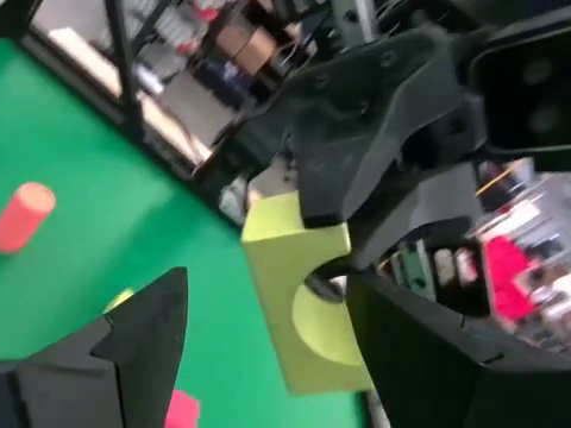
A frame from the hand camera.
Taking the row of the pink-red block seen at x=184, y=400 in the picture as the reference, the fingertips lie above it.
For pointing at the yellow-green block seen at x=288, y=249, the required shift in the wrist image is up.
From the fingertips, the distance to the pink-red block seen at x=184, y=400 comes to 25 centimeters.
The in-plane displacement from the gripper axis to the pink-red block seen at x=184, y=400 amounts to 5 centimeters left and 20 centimeters down.
